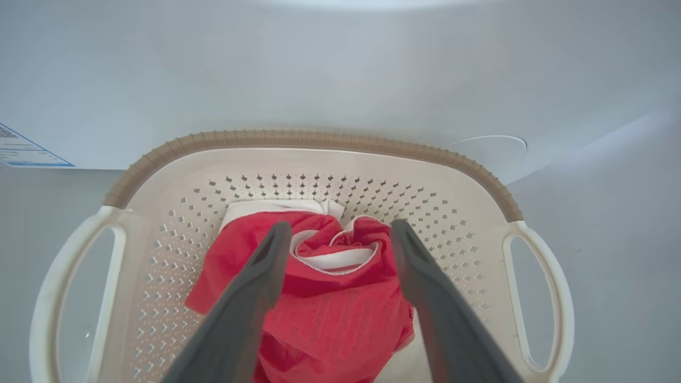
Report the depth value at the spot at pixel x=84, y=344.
20.6 centimeters.
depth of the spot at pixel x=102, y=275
The depth is 22.9 centimeters.
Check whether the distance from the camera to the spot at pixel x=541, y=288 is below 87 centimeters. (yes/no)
yes
